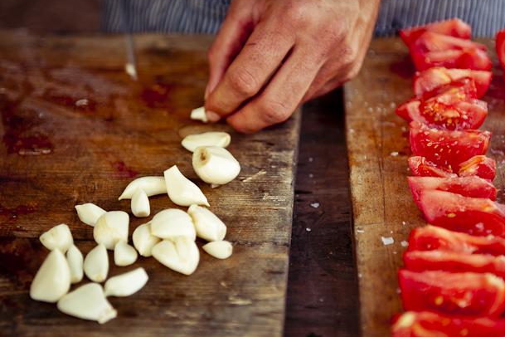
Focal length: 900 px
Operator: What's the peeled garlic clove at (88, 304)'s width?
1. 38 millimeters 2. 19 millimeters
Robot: 2
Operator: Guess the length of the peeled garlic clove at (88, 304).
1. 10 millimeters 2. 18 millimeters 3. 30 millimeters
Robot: 3
